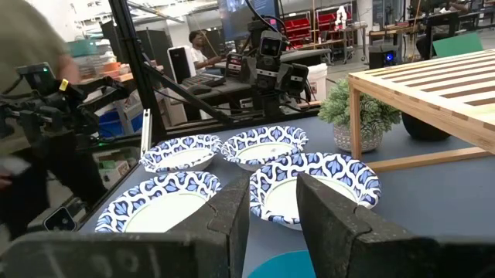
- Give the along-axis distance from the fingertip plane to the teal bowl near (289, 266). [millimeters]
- ~81 mm.
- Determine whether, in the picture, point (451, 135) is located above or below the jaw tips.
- Above.
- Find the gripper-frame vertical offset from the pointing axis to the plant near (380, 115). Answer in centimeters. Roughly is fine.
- Down by 6 cm.
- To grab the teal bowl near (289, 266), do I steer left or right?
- Right.
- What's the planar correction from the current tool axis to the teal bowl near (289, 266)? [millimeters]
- Right by 29 mm and down by 137 mm.
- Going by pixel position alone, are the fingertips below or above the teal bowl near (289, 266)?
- Above.
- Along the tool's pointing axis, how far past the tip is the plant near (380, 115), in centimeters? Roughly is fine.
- ~33 cm.
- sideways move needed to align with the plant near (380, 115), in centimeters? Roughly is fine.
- Right by 22 cm.
